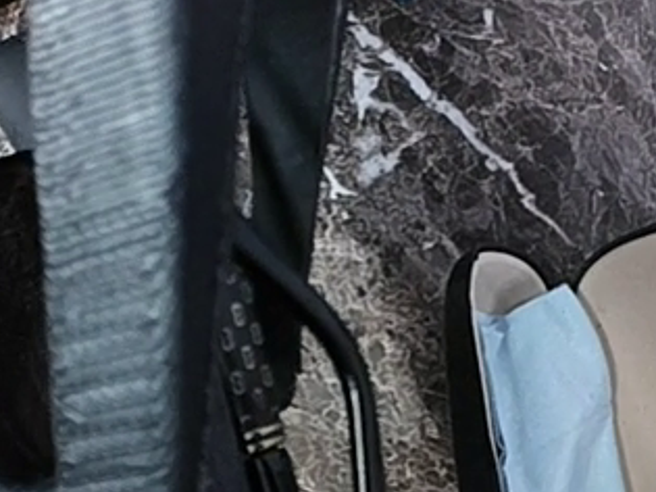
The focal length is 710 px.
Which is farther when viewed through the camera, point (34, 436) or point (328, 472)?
point (328, 472)

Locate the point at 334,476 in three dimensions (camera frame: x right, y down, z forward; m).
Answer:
(0.002, 0.070, 0.211)

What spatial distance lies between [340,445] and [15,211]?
15.9 centimetres

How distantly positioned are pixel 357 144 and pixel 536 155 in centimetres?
6.2

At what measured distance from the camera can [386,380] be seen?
219 mm

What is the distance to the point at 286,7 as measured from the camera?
0.105 metres

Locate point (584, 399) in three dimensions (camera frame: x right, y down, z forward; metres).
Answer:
(0.073, 0.043, 0.190)

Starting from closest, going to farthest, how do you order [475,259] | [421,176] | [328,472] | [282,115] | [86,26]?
[86,26]
[282,115]
[475,259]
[328,472]
[421,176]

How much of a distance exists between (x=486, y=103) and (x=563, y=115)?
2.8 centimetres

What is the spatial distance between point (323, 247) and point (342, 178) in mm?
24

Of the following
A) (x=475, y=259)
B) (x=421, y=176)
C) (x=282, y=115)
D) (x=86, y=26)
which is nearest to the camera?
(x=86, y=26)

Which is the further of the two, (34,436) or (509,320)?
(509,320)

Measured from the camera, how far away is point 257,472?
81 millimetres

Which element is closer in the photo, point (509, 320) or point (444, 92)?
point (509, 320)

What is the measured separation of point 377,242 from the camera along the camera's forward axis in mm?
230

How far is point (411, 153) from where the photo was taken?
238mm

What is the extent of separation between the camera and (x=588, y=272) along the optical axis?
8.37 inches

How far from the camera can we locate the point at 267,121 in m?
0.104

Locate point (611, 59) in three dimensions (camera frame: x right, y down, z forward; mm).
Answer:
(105, -71, 247)

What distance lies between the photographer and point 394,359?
0.723 ft

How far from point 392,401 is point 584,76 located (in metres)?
0.136

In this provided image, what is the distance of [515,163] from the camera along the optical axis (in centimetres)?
23.7

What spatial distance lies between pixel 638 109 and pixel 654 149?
1.6 centimetres
